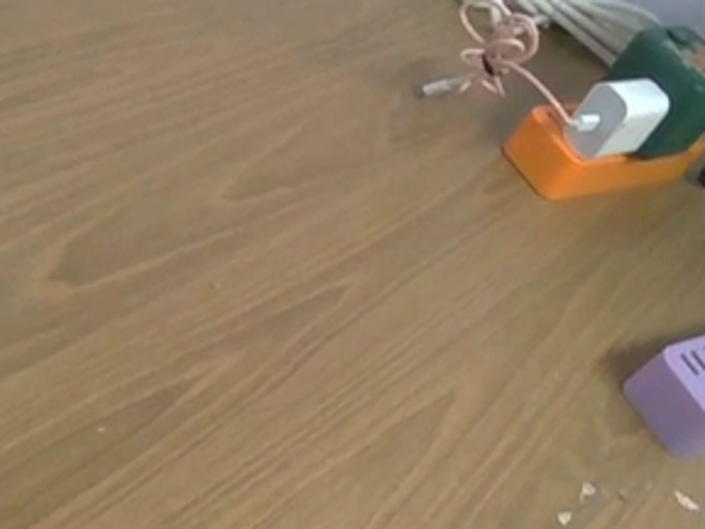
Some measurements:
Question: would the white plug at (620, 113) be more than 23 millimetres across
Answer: Yes

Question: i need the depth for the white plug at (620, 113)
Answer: Estimated at 0.531 metres.

